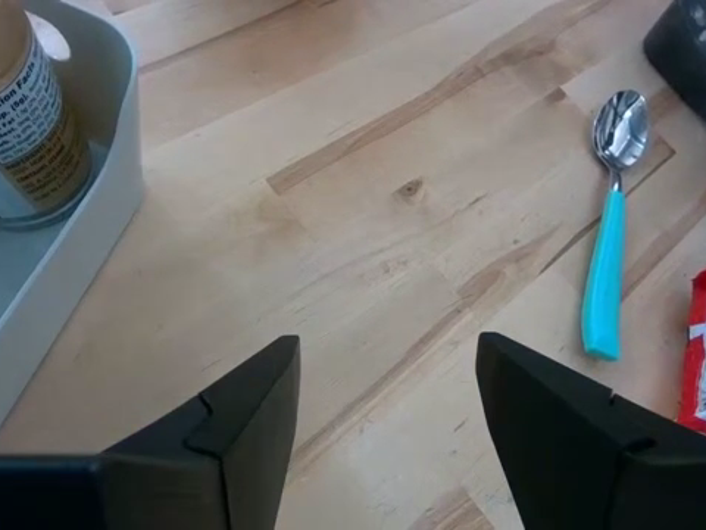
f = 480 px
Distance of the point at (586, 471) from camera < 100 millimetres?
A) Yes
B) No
A
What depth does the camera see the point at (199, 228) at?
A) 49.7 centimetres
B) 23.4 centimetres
B
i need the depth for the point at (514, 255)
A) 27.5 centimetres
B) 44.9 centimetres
A
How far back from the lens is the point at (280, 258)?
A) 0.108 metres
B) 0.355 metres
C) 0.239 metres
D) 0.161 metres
C
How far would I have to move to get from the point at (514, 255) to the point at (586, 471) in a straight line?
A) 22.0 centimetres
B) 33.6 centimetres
A
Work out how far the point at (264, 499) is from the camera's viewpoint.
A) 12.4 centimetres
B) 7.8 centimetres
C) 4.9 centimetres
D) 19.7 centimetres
B
